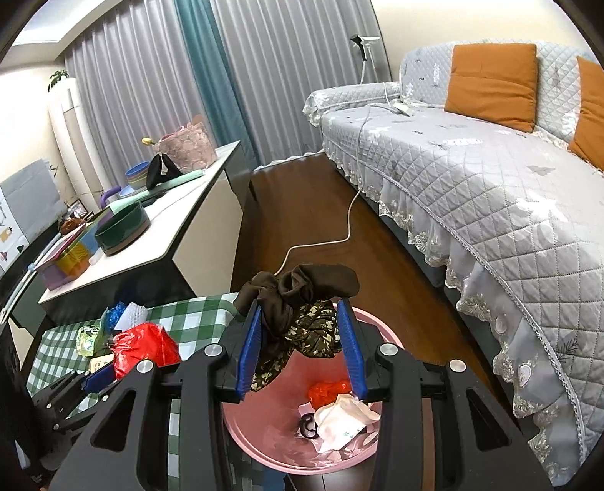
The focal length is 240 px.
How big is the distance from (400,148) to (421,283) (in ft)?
1.313

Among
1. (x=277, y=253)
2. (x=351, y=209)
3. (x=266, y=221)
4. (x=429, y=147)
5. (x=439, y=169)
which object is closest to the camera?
(x=439, y=169)

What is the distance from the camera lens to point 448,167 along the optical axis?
372 mm

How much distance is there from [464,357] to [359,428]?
1.009ft

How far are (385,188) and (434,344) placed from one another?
1.571ft

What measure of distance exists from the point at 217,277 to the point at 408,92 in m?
1.636

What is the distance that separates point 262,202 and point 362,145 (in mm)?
818

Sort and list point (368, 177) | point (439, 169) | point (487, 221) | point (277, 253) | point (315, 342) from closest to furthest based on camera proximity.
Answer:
point (315, 342)
point (487, 221)
point (439, 169)
point (368, 177)
point (277, 253)

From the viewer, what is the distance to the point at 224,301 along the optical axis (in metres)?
0.363

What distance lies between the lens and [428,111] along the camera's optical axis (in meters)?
0.879

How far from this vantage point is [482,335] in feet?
1.217

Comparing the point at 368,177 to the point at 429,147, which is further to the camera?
the point at 368,177

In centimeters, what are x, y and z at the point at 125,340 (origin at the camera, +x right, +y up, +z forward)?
(-16.9, -9.0, 16.5)

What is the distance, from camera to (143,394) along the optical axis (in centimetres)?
4.8

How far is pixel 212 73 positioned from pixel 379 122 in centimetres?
160.0

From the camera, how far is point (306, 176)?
1.653 m

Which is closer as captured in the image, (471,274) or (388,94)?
(471,274)

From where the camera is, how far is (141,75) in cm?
137.2

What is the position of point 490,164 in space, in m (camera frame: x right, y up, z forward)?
(0.343, 0.149, 0.309)

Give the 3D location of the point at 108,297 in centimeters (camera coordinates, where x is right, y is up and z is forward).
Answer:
(-39.2, -10.3, 35.0)

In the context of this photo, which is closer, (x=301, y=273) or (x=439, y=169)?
(x=301, y=273)

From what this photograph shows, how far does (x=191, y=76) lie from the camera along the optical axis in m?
1.511

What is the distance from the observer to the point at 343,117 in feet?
3.471
